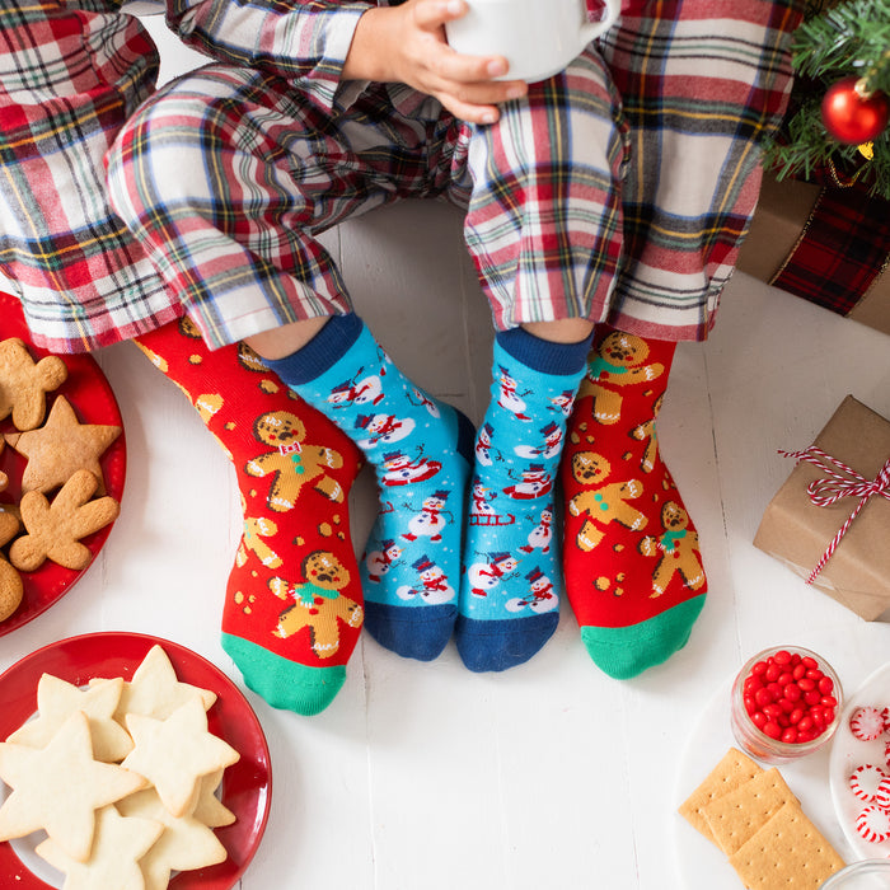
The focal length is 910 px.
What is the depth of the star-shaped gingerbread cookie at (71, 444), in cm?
98.3
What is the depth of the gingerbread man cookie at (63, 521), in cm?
95.8
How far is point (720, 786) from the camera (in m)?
0.89
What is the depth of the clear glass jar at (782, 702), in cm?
86.2
